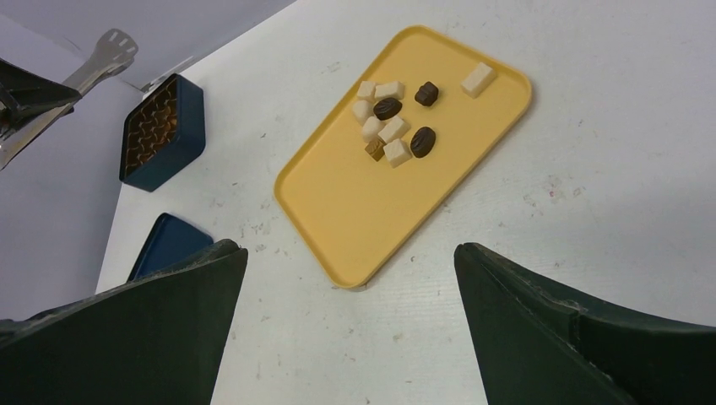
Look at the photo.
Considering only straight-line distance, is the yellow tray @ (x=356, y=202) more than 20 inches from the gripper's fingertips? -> no
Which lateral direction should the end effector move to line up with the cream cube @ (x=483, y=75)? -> right
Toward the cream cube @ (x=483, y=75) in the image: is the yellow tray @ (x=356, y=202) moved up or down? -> up
